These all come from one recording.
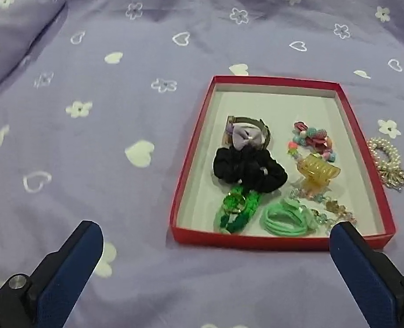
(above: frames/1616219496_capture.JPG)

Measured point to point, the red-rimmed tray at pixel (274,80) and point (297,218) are 25.5 cm apart.
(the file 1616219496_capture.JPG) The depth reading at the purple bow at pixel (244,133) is 31.8 cm.
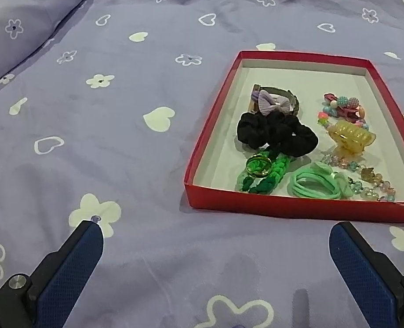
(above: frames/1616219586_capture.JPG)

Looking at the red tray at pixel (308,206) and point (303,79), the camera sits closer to the red tray at pixel (308,206).
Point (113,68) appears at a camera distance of 40.3 cm.
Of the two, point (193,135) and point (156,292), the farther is point (193,135).
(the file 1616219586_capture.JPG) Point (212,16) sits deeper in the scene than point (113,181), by 25.7 cm.
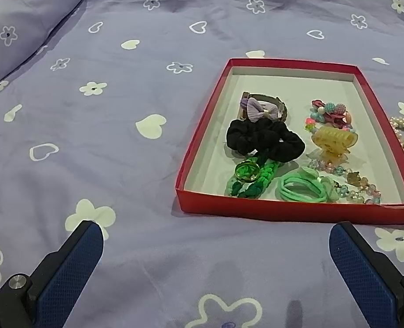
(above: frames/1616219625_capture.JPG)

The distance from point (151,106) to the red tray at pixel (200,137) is 10.4 cm.
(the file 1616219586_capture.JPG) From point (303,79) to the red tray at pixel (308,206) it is 24.9 cm.
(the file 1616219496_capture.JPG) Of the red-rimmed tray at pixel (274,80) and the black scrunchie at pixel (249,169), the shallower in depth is the black scrunchie.
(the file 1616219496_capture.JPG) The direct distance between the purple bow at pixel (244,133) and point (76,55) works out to 40.5 cm.
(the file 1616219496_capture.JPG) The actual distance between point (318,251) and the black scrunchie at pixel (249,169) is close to 10.7 cm.
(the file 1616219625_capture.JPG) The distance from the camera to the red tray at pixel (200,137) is 28.2 cm.
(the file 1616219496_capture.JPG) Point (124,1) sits 53.4 cm from the camera.
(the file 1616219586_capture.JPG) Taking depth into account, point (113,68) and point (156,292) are 36.2 cm apart.
